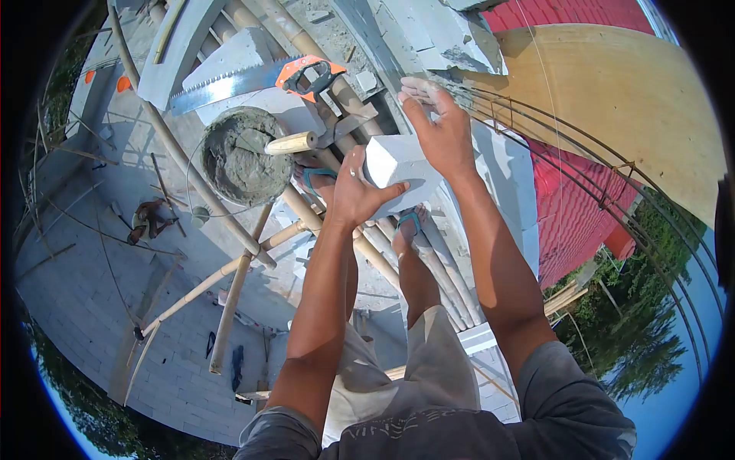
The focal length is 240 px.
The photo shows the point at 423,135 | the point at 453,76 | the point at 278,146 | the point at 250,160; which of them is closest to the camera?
the point at 423,135

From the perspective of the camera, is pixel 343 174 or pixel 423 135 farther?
pixel 343 174

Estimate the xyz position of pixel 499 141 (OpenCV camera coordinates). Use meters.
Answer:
(0.331, -0.240, 0.521)

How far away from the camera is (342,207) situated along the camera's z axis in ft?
1.269

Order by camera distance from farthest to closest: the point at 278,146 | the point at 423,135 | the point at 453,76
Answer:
the point at 453,76
the point at 278,146
the point at 423,135

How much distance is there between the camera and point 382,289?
3.653m

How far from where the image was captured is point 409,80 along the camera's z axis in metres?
0.270

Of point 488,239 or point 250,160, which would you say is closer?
point 488,239

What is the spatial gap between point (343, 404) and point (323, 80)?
2.265 ft

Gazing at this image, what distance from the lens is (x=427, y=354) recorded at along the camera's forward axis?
50.7 cm

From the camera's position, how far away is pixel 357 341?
1.385 ft

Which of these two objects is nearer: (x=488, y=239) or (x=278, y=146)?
(x=488, y=239)

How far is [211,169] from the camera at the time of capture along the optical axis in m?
0.460

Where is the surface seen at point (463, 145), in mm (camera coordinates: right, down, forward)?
(111, -108, 262)

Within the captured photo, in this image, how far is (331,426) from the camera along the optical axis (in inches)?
13.41

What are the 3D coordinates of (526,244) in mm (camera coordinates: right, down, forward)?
(538, 40, 708)

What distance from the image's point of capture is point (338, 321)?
0.352m

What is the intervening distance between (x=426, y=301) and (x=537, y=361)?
443 millimetres

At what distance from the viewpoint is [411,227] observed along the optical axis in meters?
0.930

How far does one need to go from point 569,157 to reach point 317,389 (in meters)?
1.868

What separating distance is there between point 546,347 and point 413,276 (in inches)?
20.59

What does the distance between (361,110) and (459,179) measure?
1.527 ft

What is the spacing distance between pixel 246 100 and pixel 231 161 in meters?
0.181
